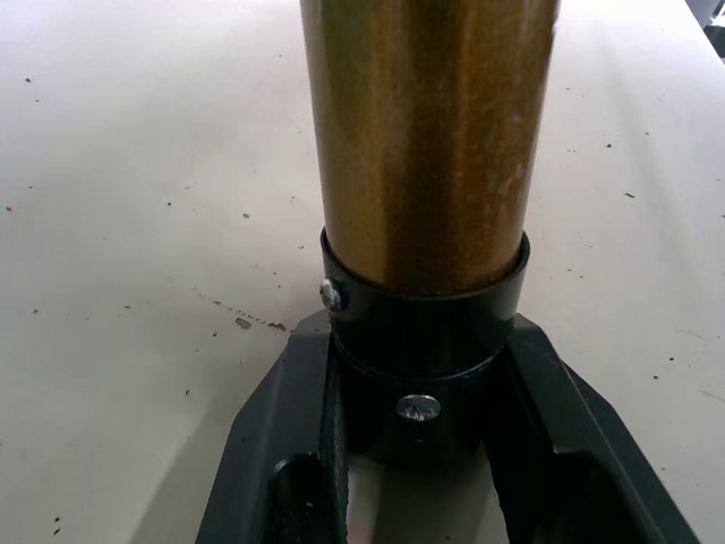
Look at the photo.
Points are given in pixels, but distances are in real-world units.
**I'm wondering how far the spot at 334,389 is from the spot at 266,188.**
8.7 centimeters

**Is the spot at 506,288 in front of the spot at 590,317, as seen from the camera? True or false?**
true

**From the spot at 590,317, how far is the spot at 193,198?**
11.6 centimeters

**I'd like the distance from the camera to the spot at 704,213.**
14.2 centimeters

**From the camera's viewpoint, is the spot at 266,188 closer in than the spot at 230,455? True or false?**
false

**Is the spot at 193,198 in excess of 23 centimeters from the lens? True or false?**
false

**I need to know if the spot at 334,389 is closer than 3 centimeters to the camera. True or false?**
false

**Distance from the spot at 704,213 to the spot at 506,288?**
12.3 centimeters

